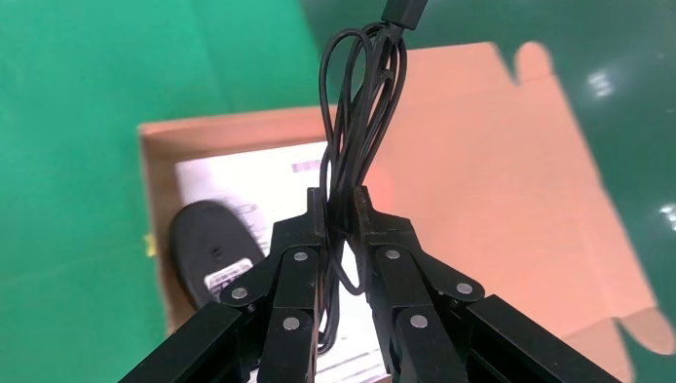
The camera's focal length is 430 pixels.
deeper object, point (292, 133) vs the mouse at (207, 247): point (292, 133)
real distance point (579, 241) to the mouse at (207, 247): 335 mm
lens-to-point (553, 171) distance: 422 mm
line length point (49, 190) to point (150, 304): 111 mm
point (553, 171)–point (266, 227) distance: 281 mm
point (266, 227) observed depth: 349 mm
